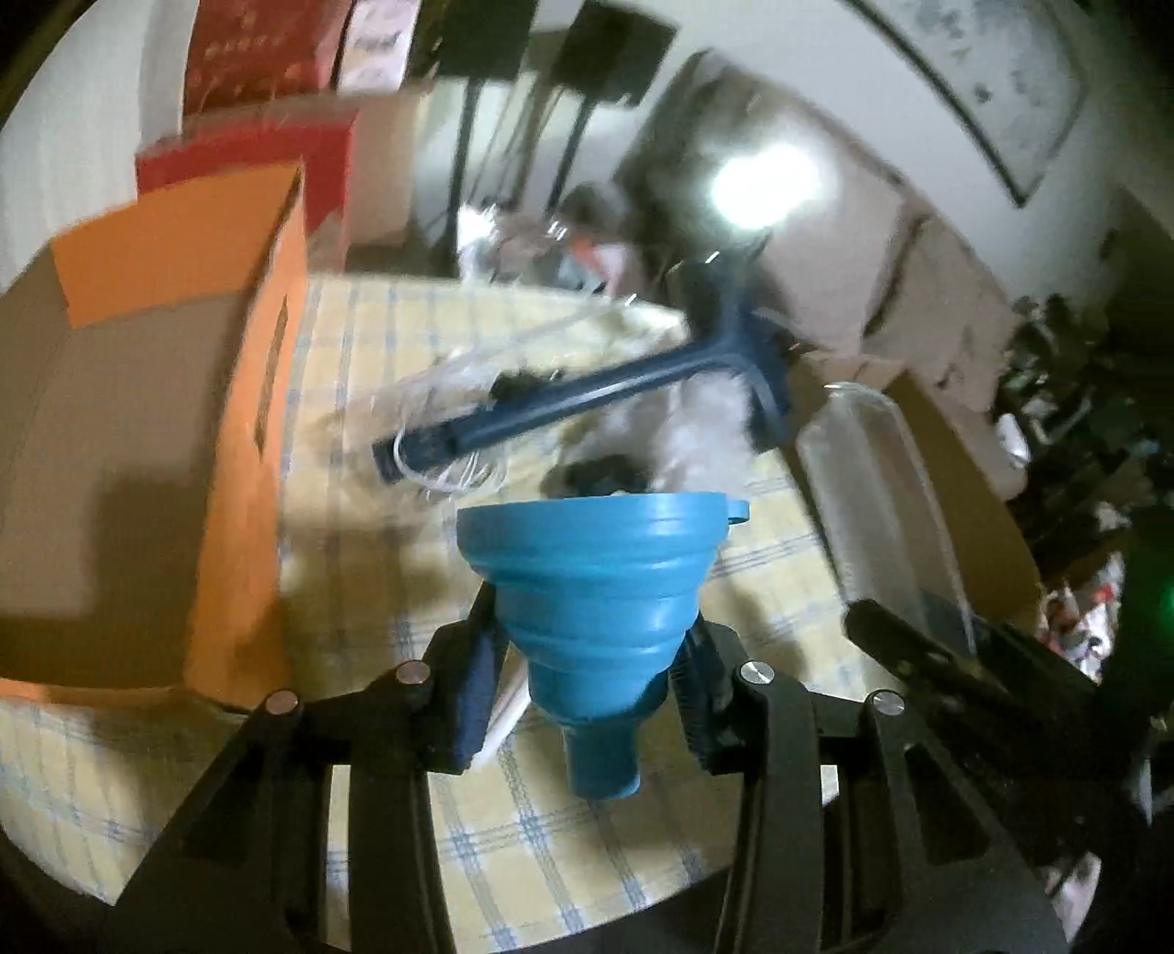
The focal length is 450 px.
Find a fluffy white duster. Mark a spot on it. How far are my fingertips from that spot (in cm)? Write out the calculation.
Where the fingertips would meet: at (582, 591), depth ≈ 13.1 cm
Fluffy white duster: at (682, 432), depth ≈ 24.2 cm
Ahead = object depth − fingertip depth = 24.2 − 13.1 = 11.1 cm
Right of the fingertips ≈ 5.4 cm
Down from the fingertips ≈ -5.8 cm
Straight-line distance = √(ahead² + right² + down²) = √(11.1² + 5.4² + (-5.8)²) = 13.6 cm
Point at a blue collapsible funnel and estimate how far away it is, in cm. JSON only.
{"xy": [596, 581], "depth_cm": 7.8}
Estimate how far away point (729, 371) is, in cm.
28.6
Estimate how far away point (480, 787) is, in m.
0.156
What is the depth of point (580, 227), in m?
0.751
